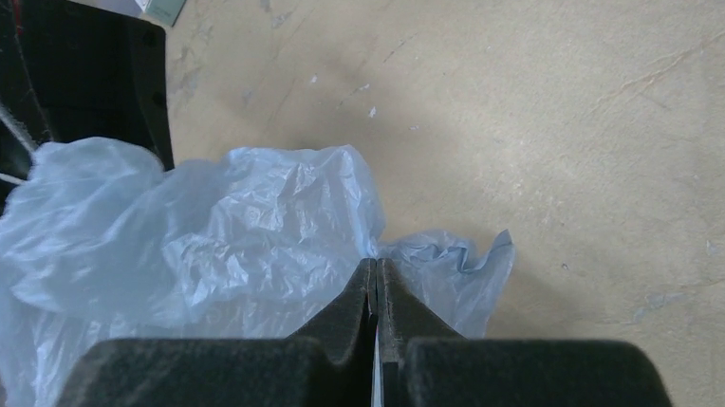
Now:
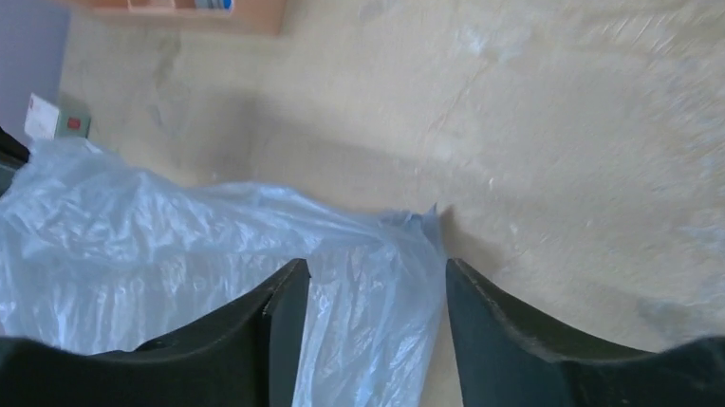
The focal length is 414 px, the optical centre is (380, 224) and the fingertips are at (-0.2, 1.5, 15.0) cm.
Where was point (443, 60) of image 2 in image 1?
[679, 2]
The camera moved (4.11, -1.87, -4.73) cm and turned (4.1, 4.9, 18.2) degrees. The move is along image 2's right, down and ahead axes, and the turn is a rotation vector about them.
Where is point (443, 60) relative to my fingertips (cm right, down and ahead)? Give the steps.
Same point in image 1: (679, 2)
Lens distortion: small
Without the rotation = (679, 2) rotated by (-4.1, -4.9, -18.2) degrees = (547, -21)
Parallax in x = 547 − 443 = 104 px
Pixels from centre = 547 − 380 = 167 px
Depth = (focal length × move right − pixels from centre × move ahead) / parallax = (414 × 4.11 − 167 × (-4.73)) / 104 = (1701.54 − (-789.91)) / 104 = 2491.45 / 104 = 24.0 cm
Right of the camera = (x − centre x) × depth / focal length = (443 − 380) × 24.0 / 414 = 3.7 cm
Down from the camera = (y − centre y) × depth / focal length = (60 − 224) × 24.0 / 414 = -9.5 cm
From the fingertips = (right, down, depth) − fingertips = (3.7, -9.5, 24.0) − (-0.2, 1.5, 15.0) = (3.9, -11.0, 9.0) cm
Between the fingers? no
